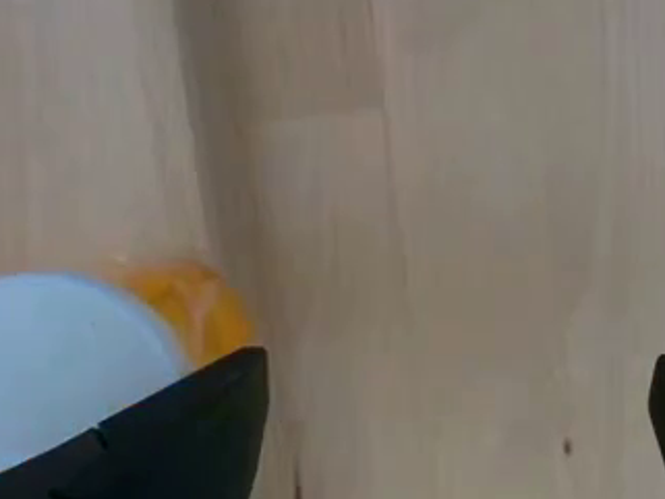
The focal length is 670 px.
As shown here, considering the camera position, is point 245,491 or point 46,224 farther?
point 46,224

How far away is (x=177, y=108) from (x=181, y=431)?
102 mm

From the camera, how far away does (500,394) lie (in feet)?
0.68

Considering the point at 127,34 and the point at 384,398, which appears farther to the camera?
the point at 384,398

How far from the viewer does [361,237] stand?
8.12 inches

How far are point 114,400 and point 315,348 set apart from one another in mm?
114

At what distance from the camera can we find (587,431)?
20.7 centimetres

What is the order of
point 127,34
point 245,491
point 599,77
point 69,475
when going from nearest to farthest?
point 69,475
point 245,491
point 127,34
point 599,77

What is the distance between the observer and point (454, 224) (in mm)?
204

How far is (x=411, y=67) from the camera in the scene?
202mm

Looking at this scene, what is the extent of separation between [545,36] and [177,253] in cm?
12.5

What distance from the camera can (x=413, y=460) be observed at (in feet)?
0.69

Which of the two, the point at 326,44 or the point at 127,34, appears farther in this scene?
the point at 326,44

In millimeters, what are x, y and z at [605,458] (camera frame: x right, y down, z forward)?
(89, 68, 207)

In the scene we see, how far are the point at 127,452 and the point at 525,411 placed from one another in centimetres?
16.1

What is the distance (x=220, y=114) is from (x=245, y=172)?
19mm

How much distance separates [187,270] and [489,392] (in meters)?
0.10

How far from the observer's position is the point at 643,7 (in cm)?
19.6

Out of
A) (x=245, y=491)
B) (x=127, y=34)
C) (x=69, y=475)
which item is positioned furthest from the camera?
(x=127, y=34)

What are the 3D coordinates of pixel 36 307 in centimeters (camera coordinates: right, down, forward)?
(-4.2, 0.8, 10.0)

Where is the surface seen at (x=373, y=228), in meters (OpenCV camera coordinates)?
(0.013, -0.006, 0.206)

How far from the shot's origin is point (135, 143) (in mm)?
164

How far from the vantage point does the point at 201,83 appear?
0.21 meters
